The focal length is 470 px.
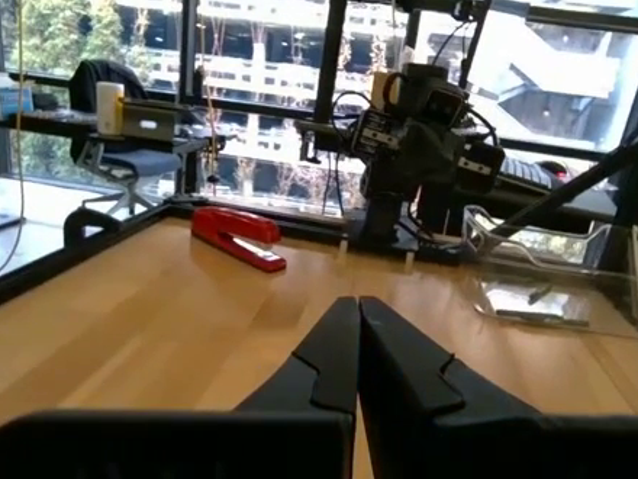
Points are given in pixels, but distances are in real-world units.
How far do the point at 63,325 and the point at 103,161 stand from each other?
3.154m

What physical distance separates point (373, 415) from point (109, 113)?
2.278 m

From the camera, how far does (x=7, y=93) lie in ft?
7.013

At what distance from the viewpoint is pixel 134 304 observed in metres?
0.503

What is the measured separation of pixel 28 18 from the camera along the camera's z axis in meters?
3.137

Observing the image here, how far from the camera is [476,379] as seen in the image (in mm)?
66

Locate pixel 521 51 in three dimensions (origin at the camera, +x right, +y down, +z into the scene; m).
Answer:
(1.292, -1.200, 2.996)

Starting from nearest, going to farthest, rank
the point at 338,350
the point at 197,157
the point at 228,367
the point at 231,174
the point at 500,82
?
the point at 338,350 → the point at 228,367 → the point at 197,157 → the point at 500,82 → the point at 231,174

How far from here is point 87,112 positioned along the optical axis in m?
2.520

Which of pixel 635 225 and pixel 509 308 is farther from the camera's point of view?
pixel 635 225

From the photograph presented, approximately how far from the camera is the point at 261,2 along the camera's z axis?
3095 millimetres

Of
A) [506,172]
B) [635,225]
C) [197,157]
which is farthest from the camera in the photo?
[197,157]

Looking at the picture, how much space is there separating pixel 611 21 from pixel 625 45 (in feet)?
0.572

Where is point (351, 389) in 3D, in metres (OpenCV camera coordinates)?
(0.004, 0.020, 0.064)

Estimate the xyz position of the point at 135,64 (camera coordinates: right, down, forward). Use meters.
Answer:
(-1.276, -1.215, 3.239)

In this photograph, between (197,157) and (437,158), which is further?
(197,157)

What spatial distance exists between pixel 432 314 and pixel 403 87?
29.7cm

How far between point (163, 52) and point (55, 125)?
1.316 meters

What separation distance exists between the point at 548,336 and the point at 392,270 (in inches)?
8.96

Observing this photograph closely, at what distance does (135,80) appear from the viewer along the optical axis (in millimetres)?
3103

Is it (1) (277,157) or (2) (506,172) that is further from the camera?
(1) (277,157)

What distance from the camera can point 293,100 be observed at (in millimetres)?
3198

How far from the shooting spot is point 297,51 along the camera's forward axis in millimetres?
3121
